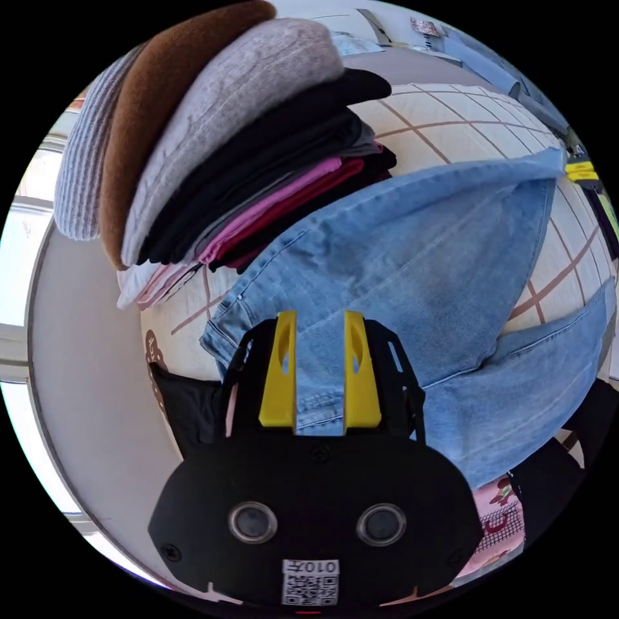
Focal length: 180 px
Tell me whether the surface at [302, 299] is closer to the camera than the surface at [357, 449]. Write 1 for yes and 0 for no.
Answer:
0
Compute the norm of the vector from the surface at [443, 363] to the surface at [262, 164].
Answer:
Approx. 15.6 inches
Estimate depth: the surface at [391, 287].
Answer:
Approx. 10.5 inches
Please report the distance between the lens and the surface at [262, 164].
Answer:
Approx. 7.5 inches
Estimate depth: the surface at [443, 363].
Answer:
Approx. 9.2 inches
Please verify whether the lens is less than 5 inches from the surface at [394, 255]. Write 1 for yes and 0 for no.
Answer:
0
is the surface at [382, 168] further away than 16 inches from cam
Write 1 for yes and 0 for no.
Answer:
0
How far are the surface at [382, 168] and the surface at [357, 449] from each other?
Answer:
Approx. 15.7 inches
